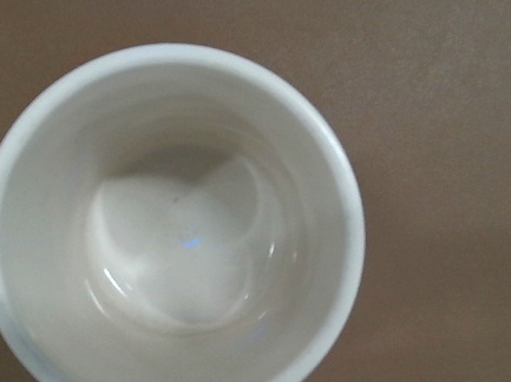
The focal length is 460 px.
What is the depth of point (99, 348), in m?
0.13
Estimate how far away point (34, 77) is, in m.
0.21
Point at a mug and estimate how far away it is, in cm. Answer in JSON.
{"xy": [171, 232], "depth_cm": 17.6}
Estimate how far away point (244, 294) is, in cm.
17.3
